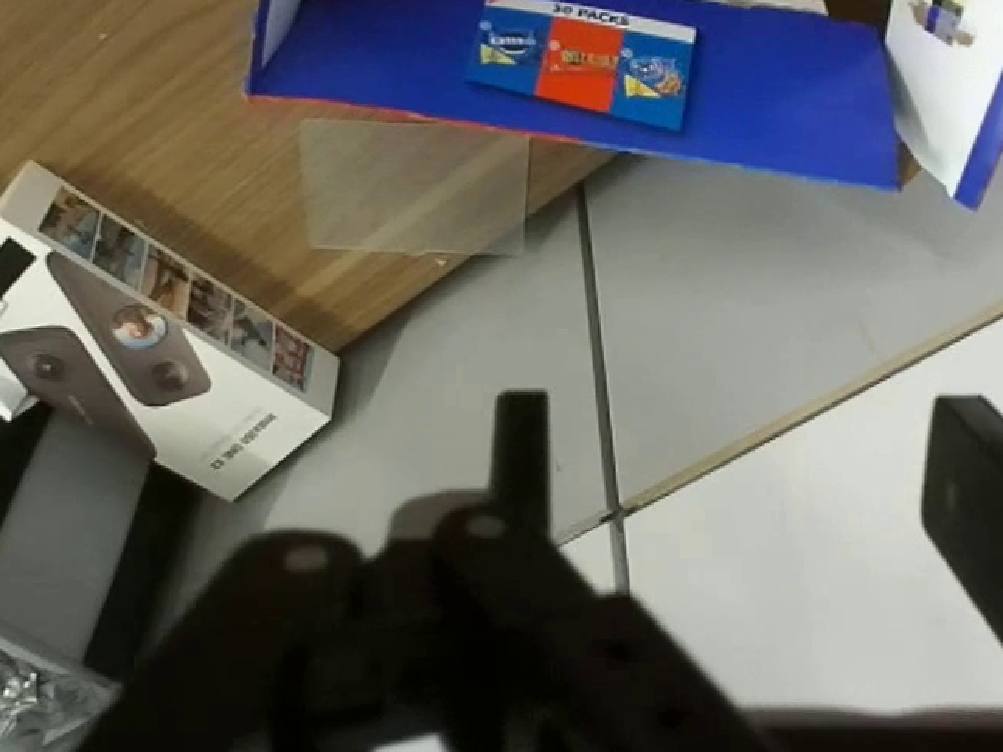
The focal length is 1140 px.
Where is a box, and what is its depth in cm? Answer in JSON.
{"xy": [65, 317], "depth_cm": 66.8}
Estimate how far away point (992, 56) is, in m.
0.39
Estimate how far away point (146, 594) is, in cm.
72.2
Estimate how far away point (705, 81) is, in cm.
42.5
